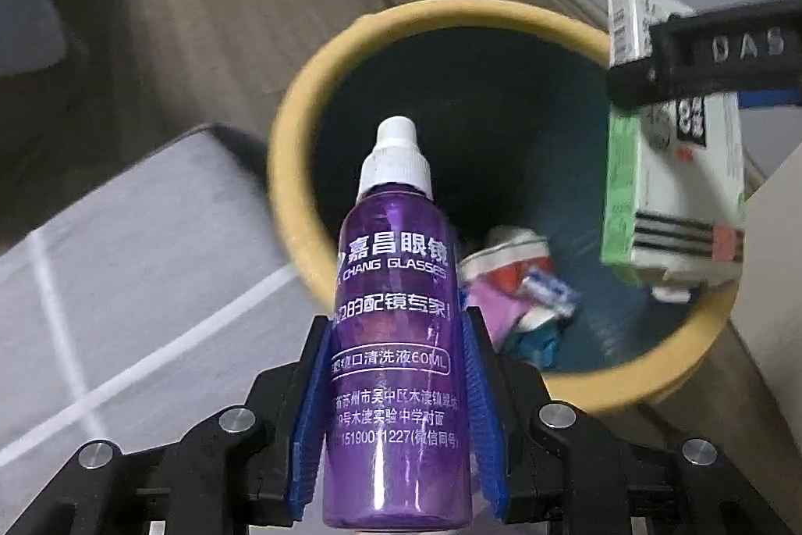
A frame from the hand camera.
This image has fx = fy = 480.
How far is the yellow-rimmed bin from me, looking through this camera (cm)? No need to be exact. Leave out the unit. Answer: 24
Check whether the width of the purple bottle is under 5cm. (yes/no) Answer: Yes
What's the length of the vector from the yellow-rimmed bin at [314, 131] to the purple bottle at [398, 365] (cm)? No need to be exact. Leave out the unit. Answer: 16
